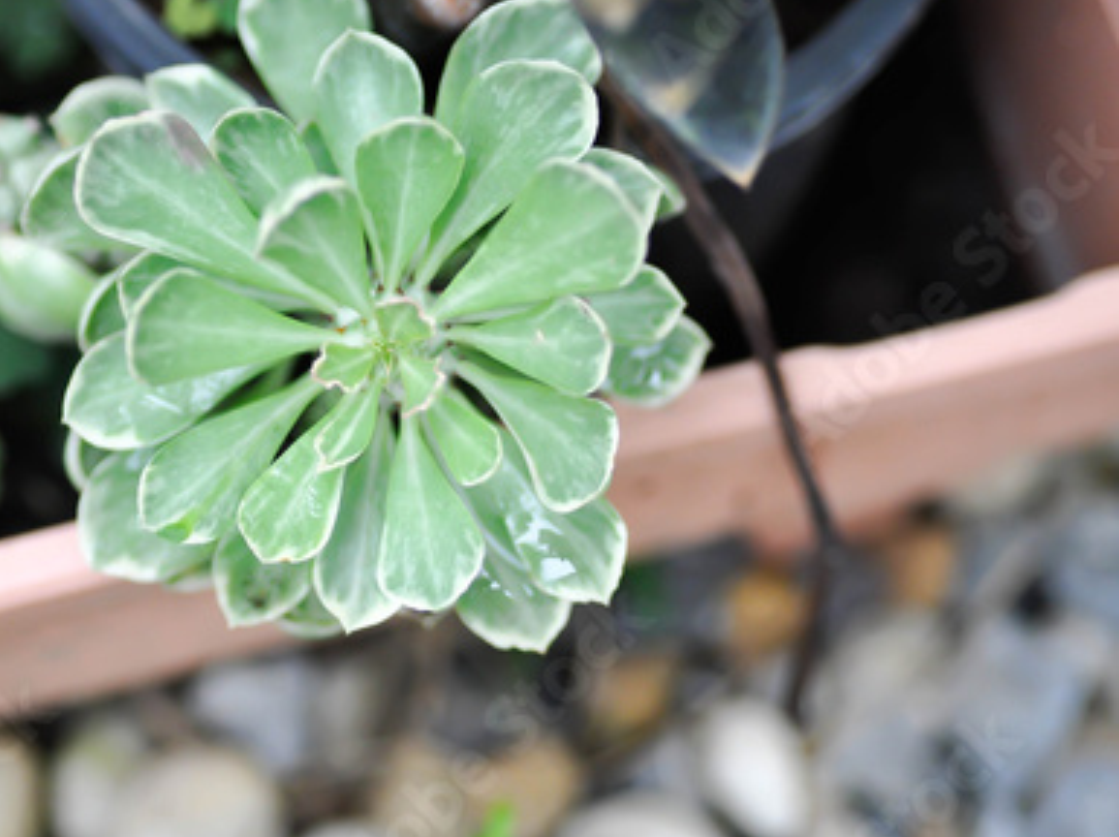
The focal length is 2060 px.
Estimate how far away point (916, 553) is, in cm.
51.1
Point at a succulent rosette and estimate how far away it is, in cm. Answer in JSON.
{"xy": [361, 321], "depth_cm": 33.7}
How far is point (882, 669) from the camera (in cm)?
50.1
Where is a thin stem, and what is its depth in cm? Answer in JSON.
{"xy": [710, 231], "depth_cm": 36.8}
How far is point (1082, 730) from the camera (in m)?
0.496
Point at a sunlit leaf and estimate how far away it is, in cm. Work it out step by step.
Position in the image: (358, 542)
Opposite edges: (347, 629), (382, 414)
Apparent size = √((382 − 347)² + (629 − 414)²) = 218 px
Actual size ≈ 3.6 cm
Depth = focal length × actual size / apparent size = 2060 × 3.6 / 218 = 34.0 cm
